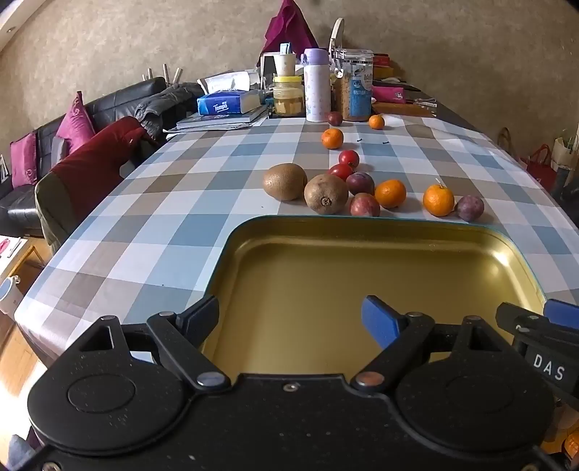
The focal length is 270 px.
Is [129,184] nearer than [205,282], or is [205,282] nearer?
[205,282]

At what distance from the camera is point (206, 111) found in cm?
70.9

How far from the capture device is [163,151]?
577 mm

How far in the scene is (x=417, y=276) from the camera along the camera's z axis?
0.242 m

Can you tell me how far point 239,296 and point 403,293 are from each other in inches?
5.88

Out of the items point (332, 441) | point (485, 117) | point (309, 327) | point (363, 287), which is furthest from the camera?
point (485, 117)

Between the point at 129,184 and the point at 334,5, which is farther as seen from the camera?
the point at 334,5

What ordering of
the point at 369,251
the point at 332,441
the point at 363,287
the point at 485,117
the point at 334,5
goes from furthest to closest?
the point at 485,117, the point at 334,5, the point at 369,251, the point at 363,287, the point at 332,441

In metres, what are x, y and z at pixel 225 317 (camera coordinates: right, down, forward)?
(-0.057, 0.070, 0.221)

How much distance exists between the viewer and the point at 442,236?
10.16 inches

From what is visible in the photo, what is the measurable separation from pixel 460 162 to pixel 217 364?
20.61 inches

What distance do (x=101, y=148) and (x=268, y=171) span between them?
1.554 feet

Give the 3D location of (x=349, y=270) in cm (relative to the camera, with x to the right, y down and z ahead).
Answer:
(5.5, 3.2, 25.4)

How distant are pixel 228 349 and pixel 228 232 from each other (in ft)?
0.505

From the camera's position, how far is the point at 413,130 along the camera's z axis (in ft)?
1.850

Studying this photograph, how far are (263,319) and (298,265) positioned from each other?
6.7 cm

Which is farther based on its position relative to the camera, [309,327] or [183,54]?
[183,54]

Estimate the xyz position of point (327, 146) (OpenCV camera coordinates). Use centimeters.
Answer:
(6.6, -16.6, 48.0)

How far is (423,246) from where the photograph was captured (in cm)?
26.4

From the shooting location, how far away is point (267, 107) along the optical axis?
30.42 inches

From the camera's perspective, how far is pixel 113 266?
28.1 centimetres

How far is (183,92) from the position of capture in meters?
0.955

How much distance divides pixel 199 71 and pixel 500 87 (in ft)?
7.004
